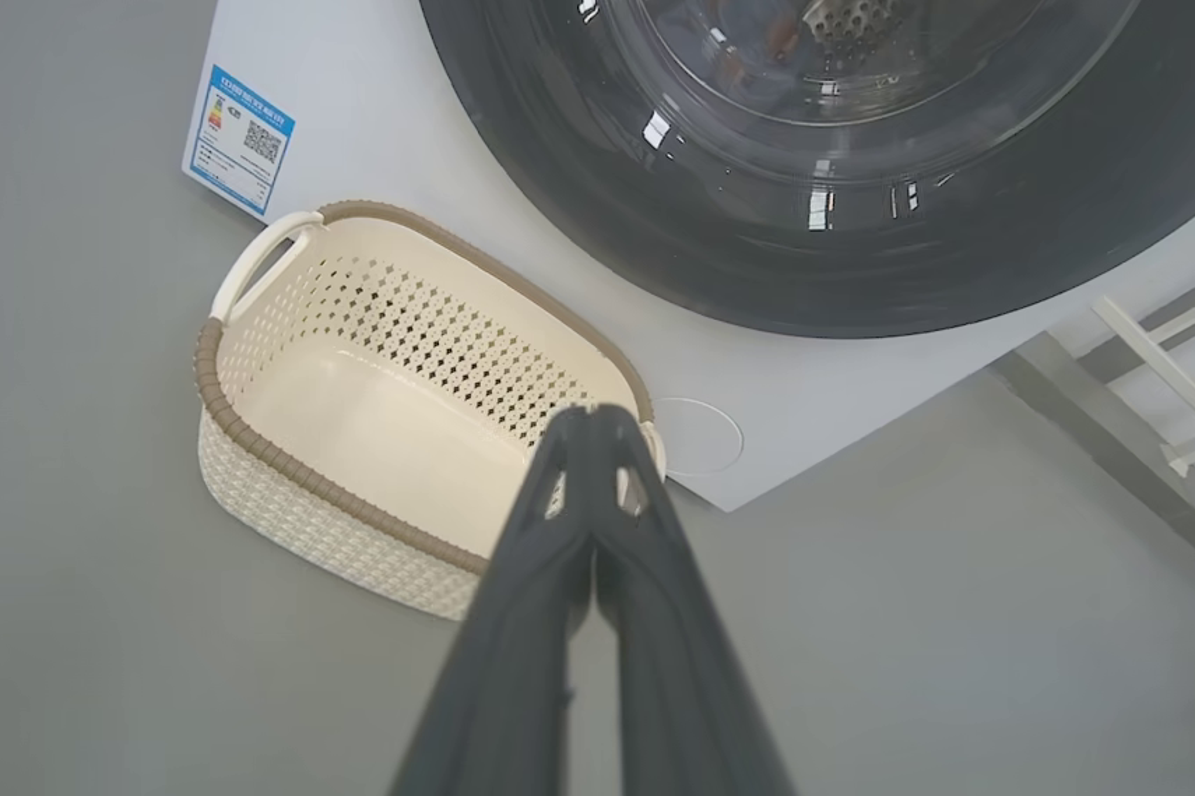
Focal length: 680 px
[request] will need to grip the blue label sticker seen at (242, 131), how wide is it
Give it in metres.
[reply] Roughly 0.070 m.
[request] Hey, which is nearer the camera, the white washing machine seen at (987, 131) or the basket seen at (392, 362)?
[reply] The white washing machine.
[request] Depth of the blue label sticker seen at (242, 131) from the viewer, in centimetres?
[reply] Roughly 50.0 cm.
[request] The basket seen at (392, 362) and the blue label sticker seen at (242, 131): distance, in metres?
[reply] Roughly 0.210 m.
